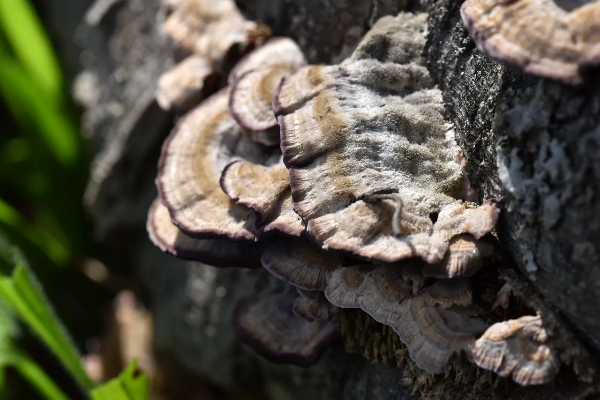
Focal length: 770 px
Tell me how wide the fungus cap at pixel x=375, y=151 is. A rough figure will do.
It's about 32 mm across.
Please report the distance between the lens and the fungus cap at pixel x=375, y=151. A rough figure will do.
119 mm, roughly.
